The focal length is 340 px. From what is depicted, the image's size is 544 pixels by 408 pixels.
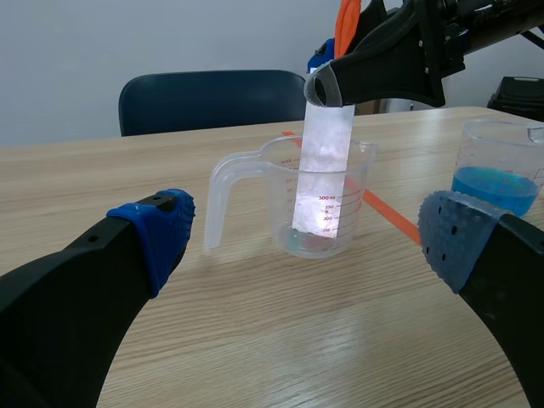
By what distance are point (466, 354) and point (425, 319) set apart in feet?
0.105

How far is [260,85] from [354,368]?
2.310ft

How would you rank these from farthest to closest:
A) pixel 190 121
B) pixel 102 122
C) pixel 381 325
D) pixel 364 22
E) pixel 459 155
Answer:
pixel 102 122
pixel 190 121
pixel 459 155
pixel 364 22
pixel 381 325

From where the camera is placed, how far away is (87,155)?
497mm

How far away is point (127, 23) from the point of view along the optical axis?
39.59 inches

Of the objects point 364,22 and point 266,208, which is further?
point 266,208

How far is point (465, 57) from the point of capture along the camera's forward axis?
2.221 meters

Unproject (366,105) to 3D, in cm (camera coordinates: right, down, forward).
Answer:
(69.0, -78.4, 250.4)

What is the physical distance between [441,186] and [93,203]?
41.5 centimetres

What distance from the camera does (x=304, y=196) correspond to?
0.243 metres

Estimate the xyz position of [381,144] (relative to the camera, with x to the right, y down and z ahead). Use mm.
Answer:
(177, -108, 554)

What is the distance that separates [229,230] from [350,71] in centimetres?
18.5

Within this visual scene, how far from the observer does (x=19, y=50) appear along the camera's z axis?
2.641 ft

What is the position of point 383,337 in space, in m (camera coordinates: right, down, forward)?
(0.071, 0.084, 0.218)

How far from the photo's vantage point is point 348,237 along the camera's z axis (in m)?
0.285

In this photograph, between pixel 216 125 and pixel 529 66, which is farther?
pixel 529 66

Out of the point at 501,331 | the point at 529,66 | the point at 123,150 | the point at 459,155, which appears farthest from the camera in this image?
the point at 529,66

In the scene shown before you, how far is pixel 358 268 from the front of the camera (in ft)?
0.918

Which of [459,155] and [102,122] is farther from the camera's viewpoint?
[102,122]

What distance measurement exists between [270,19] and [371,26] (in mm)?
1403

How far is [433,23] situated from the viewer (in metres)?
0.181

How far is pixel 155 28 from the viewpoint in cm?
108.6

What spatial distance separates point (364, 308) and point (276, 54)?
1615 millimetres
